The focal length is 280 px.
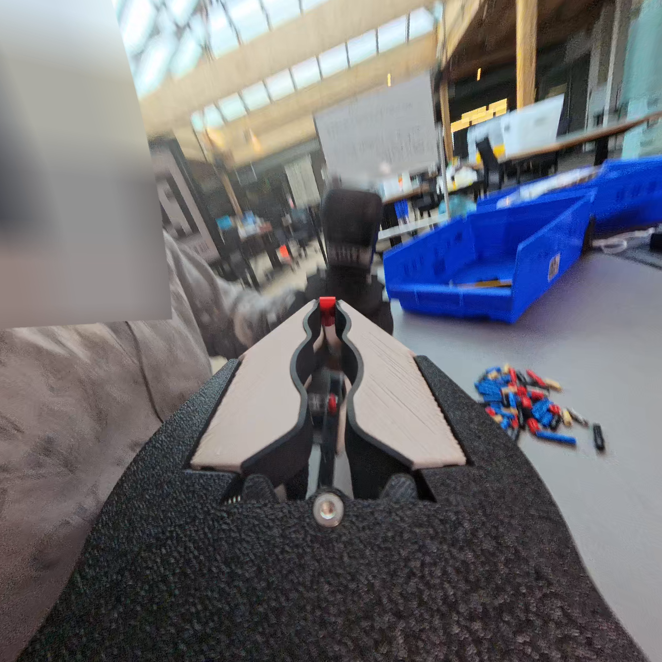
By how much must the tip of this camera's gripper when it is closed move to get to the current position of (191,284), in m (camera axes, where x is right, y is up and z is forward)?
(-0.206, 0.055, 0.258)

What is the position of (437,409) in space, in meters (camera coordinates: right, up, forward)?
(0.029, -0.022, 0.077)

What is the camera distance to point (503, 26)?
4769 mm

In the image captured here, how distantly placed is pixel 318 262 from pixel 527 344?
4350mm

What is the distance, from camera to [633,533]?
154 millimetres

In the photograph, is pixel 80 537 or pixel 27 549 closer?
pixel 27 549

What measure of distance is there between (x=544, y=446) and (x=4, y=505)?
0.36 m

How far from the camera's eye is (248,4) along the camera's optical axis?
4031 millimetres

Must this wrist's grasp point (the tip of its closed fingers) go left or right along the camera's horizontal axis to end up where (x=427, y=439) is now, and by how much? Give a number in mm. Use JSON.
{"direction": "right", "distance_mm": 24}

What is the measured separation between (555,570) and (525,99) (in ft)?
20.44

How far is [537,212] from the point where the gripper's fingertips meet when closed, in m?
0.56

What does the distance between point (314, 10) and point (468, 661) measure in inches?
241.68

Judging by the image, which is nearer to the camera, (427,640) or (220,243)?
(427,640)

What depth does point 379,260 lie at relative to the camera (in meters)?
3.58

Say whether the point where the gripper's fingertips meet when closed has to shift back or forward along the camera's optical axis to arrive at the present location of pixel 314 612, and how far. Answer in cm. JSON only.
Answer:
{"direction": "back", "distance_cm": 11.2}

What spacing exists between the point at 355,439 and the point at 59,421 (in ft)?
0.78

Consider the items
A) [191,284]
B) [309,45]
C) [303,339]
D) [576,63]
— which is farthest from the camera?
[576,63]

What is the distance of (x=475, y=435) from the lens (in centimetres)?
7.0

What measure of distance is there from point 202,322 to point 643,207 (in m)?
0.82

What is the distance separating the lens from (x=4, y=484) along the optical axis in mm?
163

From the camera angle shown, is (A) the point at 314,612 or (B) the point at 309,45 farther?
(B) the point at 309,45

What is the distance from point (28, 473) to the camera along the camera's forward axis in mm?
174

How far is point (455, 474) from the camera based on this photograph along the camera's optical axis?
0.06 metres

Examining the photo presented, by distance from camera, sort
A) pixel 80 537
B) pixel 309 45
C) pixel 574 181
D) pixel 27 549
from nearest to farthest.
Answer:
pixel 27 549
pixel 80 537
pixel 574 181
pixel 309 45

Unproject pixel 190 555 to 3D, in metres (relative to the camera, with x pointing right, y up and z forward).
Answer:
(-0.023, -0.037, 0.046)

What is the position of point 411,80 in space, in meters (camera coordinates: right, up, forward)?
(0.584, 1.817, 2.014)

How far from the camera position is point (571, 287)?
405 millimetres
